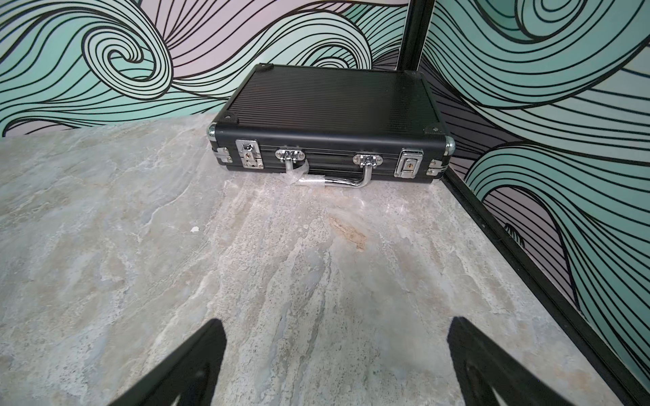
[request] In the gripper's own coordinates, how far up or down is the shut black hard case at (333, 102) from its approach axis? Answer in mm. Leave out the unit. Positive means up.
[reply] 61
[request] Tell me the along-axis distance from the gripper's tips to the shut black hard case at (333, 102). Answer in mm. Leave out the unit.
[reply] 286
